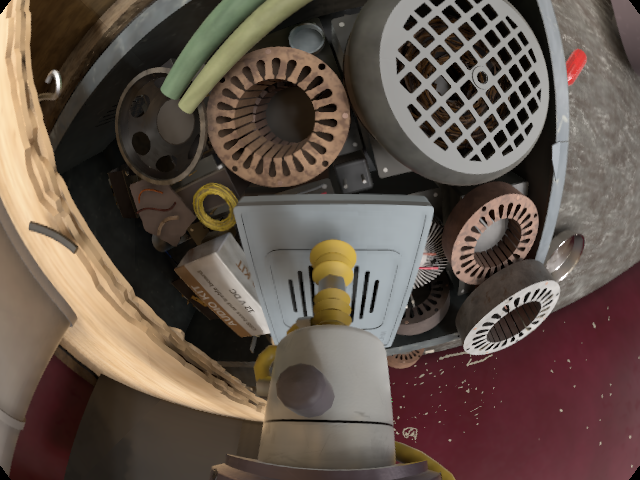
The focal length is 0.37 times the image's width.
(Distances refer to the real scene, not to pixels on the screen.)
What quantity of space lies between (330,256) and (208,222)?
0.13 metres

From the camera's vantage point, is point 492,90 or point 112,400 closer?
point 492,90

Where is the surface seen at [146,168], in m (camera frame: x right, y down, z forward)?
(-0.154, -0.063, 0.163)

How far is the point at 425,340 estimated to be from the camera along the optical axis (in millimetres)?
255

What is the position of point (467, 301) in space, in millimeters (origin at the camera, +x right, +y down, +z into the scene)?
(152, 63, 204)

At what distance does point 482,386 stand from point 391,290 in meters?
0.59

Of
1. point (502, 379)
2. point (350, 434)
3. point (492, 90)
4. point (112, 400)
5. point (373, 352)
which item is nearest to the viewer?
point (350, 434)

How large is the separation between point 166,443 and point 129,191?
0.31 m

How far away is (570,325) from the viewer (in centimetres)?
42.1

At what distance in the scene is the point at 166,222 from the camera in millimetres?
201

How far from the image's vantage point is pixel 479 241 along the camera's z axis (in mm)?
201

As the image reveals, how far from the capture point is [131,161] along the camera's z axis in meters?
0.15

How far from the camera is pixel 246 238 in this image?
14.2 centimetres

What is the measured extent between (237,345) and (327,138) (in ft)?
1.10

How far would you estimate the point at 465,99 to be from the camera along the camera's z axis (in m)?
0.10

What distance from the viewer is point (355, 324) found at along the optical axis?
0.627 ft

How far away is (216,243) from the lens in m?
0.20

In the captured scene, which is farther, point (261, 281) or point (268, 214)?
point (261, 281)

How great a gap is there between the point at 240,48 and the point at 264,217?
0.10 metres

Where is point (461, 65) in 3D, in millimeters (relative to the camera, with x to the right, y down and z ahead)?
(78, -97, 89)

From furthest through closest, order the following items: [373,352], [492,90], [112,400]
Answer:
[112,400]
[492,90]
[373,352]

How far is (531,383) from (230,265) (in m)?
0.78

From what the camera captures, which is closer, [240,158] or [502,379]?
[240,158]
